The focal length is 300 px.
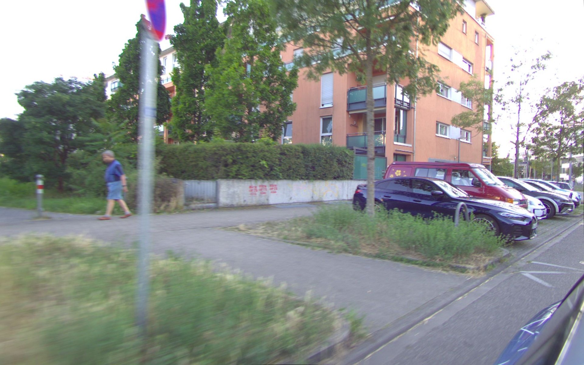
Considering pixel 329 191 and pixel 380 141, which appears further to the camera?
pixel 380 141

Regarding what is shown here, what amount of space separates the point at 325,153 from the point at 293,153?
1960 mm

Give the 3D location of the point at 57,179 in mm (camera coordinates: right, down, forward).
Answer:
(-9047, 25, 11857)

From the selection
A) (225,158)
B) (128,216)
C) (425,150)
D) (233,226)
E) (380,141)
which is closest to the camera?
(233,226)

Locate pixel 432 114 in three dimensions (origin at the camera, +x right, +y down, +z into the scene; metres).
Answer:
(9.93, -4.30, 20.82)

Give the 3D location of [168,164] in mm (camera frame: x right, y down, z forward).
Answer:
(-5087, -589, 12830)

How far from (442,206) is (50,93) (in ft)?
49.4

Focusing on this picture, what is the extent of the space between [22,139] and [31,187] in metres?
5.18

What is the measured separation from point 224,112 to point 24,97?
25.8 feet

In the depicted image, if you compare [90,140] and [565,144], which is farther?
[565,144]

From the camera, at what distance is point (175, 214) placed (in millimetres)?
8902

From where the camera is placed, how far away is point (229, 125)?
552 inches

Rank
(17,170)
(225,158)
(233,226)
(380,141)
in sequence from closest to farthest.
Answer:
(233,226) < (225,158) < (17,170) < (380,141)

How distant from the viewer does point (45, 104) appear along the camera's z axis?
11.0 meters

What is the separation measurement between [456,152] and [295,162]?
17012mm

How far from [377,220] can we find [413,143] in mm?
14665

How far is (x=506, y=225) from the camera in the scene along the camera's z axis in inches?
264

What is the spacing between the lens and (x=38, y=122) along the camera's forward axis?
10939 mm

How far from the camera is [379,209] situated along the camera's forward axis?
24.9 ft

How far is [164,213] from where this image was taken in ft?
29.3

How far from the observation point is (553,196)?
38.9 feet

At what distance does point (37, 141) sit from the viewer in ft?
36.3

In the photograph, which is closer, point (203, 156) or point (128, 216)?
point (128, 216)
